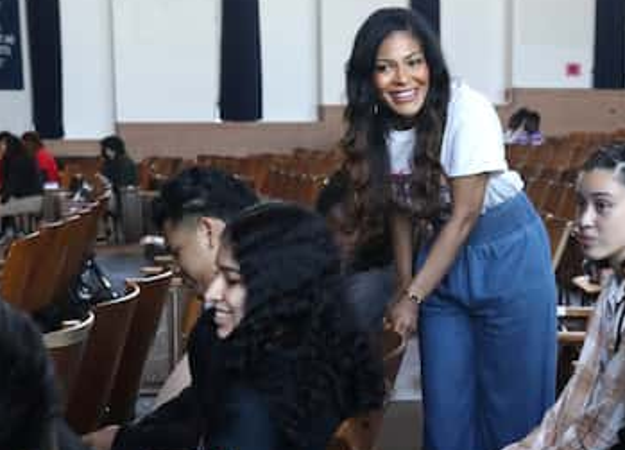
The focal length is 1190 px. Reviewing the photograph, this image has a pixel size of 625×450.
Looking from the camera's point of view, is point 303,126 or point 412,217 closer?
point 412,217

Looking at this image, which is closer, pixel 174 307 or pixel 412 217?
pixel 412 217

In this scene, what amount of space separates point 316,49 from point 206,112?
1463 mm

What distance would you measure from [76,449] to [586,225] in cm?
152

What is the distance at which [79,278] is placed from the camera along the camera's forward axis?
17.9 ft

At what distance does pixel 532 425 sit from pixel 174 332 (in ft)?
6.53

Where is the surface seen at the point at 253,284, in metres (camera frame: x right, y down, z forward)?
(-0.10, 0.10, 2.01)

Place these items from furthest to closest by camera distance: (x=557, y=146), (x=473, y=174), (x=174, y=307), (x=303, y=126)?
(x=303, y=126), (x=557, y=146), (x=174, y=307), (x=473, y=174)

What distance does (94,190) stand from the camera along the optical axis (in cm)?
946

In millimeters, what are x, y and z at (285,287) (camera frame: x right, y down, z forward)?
(-44, 106, 2007)

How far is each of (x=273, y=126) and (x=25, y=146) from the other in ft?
15.4

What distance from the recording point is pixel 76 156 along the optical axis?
12.3 metres

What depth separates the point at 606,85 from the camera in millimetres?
15089

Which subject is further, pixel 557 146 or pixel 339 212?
pixel 557 146

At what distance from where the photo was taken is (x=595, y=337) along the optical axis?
8.12 feet

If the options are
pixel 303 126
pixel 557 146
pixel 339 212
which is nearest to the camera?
pixel 339 212

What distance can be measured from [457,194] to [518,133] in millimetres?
9696

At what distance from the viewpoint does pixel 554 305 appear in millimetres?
2971

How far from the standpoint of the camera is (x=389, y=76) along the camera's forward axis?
9.41ft

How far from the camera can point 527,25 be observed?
1475 cm

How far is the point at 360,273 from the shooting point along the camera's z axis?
3.29m

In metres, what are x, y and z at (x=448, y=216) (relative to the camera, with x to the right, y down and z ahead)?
(0.34, -0.02, 2.94)

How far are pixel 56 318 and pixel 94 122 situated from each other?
28.5ft
